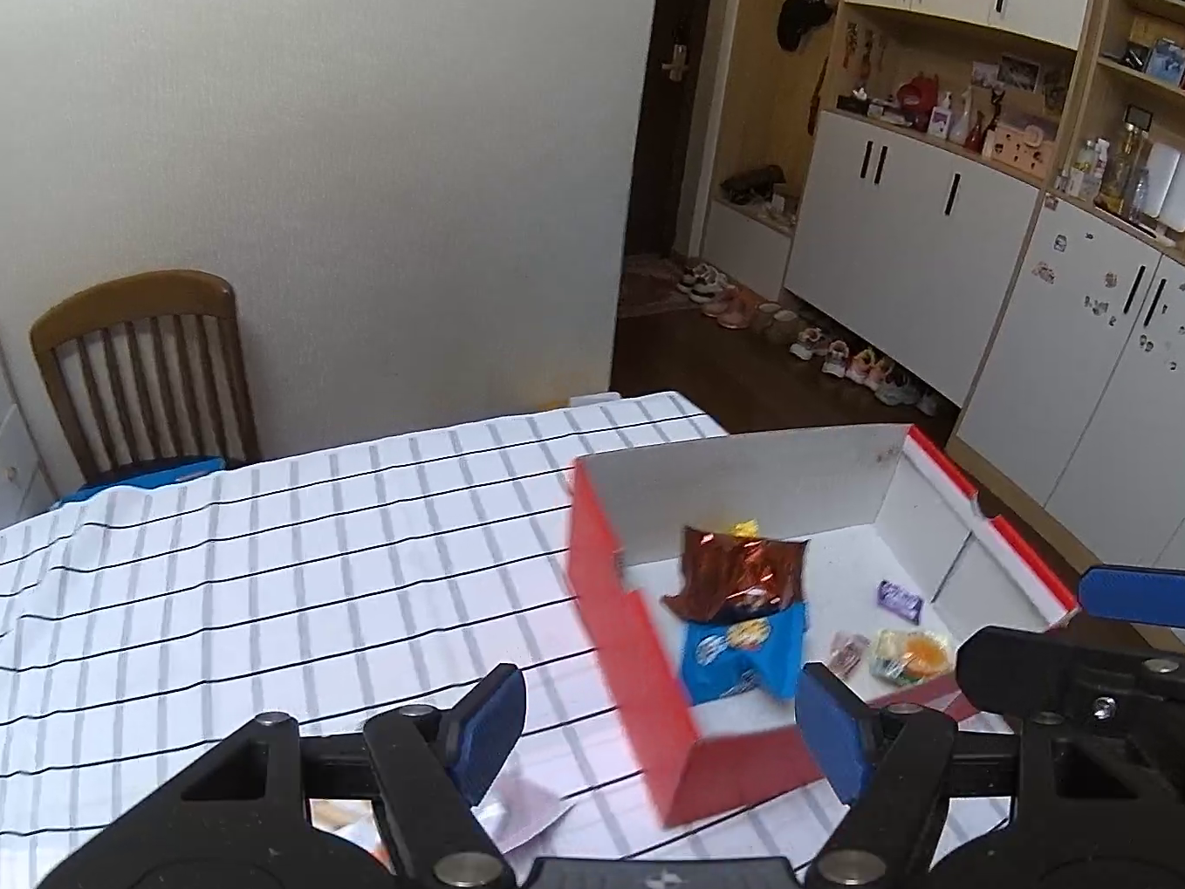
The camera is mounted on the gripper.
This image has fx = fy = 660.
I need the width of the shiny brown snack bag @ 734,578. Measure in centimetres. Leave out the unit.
5.6
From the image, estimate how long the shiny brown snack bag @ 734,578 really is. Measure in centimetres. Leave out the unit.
8.0
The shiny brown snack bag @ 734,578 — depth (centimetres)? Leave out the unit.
42.3
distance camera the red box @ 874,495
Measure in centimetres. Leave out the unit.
54.3
